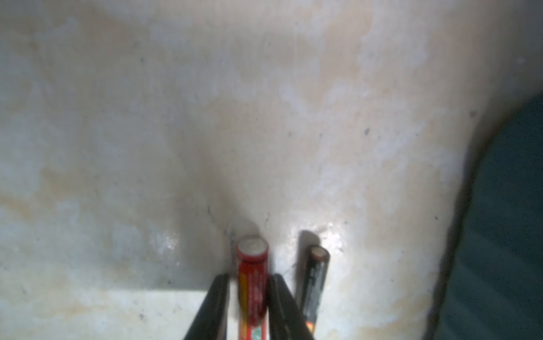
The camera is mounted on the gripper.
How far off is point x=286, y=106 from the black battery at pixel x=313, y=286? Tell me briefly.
Roughly 7.1 cm in a straight line.

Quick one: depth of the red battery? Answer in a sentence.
Its depth is about 8.4 cm.

